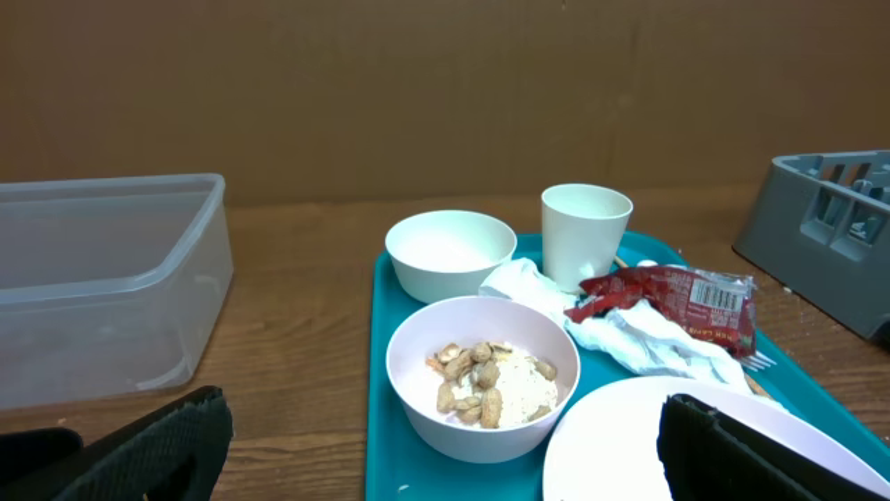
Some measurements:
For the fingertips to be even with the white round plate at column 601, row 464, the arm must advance 111 mm.
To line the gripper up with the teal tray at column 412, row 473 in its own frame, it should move 19 mm to the left and 159 mm down.
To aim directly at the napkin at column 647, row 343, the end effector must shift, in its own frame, down.
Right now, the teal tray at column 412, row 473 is 193 mm from the gripper tips.
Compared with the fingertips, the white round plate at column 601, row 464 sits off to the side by 91 mm to the right.
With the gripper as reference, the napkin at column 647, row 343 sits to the right.
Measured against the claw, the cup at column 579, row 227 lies right.
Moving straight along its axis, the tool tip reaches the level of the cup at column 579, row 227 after 275 mm.
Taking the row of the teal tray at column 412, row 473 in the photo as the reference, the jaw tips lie above it.
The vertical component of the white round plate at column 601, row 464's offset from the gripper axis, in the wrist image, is 155 mm down.
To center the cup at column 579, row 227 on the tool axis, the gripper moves 110 mm to the right and 75 mm down.
